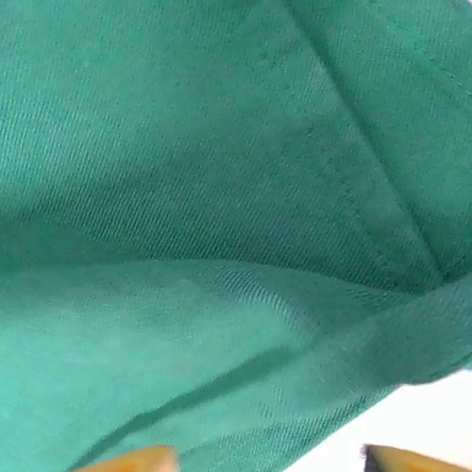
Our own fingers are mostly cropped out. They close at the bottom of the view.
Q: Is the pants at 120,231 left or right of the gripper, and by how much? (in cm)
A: 5.4 centimeters left
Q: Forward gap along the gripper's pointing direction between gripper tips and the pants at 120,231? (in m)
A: 0.099 meters
